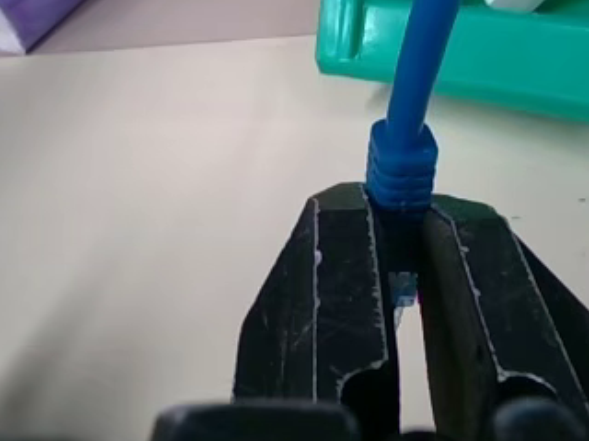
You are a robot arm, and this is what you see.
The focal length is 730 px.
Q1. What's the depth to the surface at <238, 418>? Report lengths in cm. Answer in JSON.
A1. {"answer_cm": 6}

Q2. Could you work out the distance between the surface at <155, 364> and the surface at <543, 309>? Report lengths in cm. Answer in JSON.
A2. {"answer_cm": 16}

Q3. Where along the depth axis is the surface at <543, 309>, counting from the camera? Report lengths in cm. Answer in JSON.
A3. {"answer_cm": 7}

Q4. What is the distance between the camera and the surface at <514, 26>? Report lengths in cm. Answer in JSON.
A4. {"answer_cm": 20}

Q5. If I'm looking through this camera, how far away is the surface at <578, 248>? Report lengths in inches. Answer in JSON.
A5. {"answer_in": 8}

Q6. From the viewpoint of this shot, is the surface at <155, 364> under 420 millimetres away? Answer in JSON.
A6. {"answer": true}

